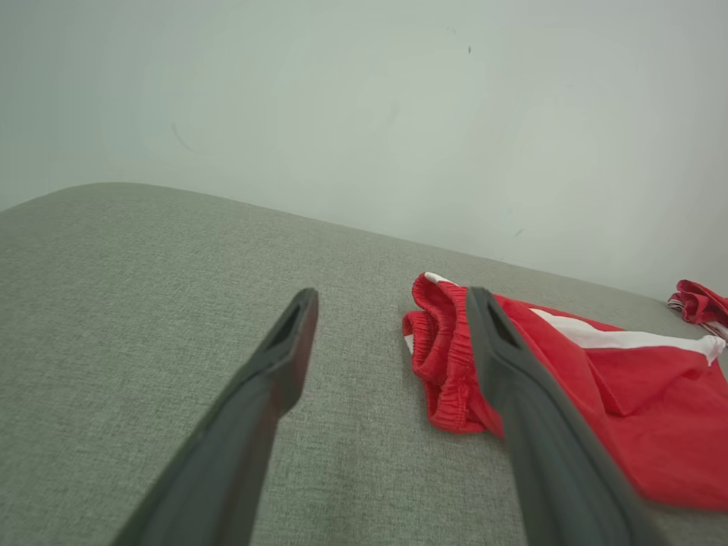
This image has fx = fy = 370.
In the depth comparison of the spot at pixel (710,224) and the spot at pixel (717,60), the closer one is the spot at pixel (717,60).
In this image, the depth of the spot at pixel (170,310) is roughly 241 mm.
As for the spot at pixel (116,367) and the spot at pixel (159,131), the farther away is the spot at pixel (159,131).
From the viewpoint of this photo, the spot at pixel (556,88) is 514 mm away.
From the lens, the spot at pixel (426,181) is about 580 mm away.
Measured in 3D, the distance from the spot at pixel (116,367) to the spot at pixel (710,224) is 856 mm.
